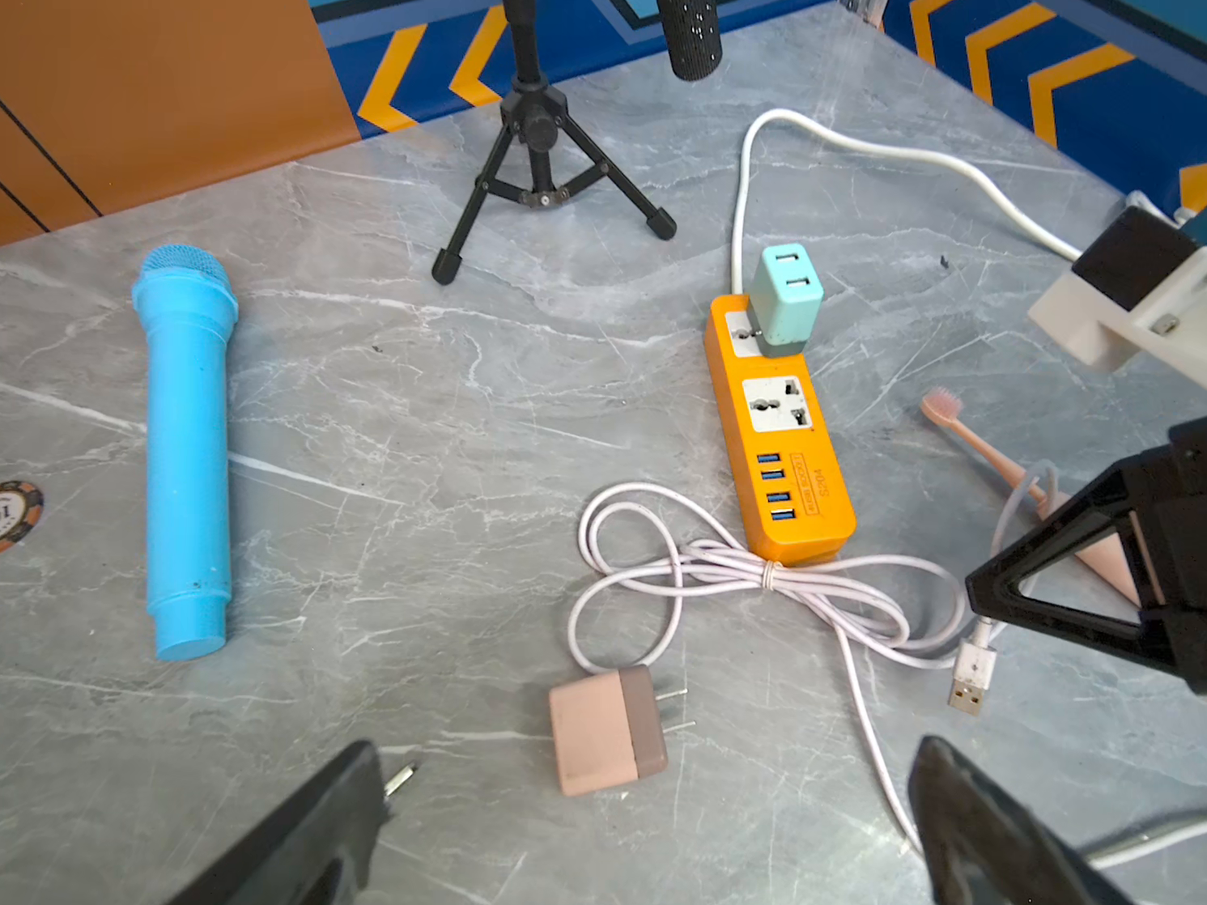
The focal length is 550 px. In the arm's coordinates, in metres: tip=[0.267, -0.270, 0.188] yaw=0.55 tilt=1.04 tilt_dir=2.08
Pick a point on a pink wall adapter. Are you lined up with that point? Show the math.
Pink wall adapter: at (604, 734)
Going straight down, the gripper lands at: (623, 803)
Gap right in the picture ≈ -0.010 m
Gap up in the picture ≈ 0.022 m
Picture right, in the arm's axes = (cos(yaw), sin(yaw)) = (cos(0.55), sin(0.55)) = (0.853, 0.523)
Picture up, in the arm's axes = (-sin(yaw), cos(yaw)) = (-0.523, 0.853)
Move = gap right × picture right + gap up × picture up = -0.010 × (0.853, 0.523) + 0.022 × (-0.523, 0.853) = (-0.020, 0.014) m
Goal = tip + move = (0.267, -0.270) + (-0.020, 0.014) = (0.247, -0.256) m
Distance to move = √((-0.020)² + 0.014²) = 0.024 m
Lined up (within 0.02 m)? 0.024 ≥ 0.02, so no
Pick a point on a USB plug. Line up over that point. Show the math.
USB plug: at (974, 677)
Going straight down, the gripper lands at: (623, 803)
Gap right in the picture ≈ 0.152 m
Gap up in the picture ≈ 0.044 m
Picture right, in the arm's axes = (cos(yaw), sin(yaw)) = (cos(0.55), sin(0.55)) = (0.853, 0.523)
Picture up, in the arm's axes = (-sin(yaw), cos(yaw)) = (-0.523, 0.853)
Move = gap right × picture right + gap up × picture up = 0.152 × (0.853, 0.523) + 0.044 × (-0.523, 0.853) = (0.107, 0.117) m
Goal = tip + move = (0.267, -0.270) + (0.107, 0.117) = (0.374, -0.153) m
Distance to move = √(0.107² + 0.117²) = 0.159 m
Lined up before the move (within 0.02 m)? 0.159 ≥ 0.02, so no
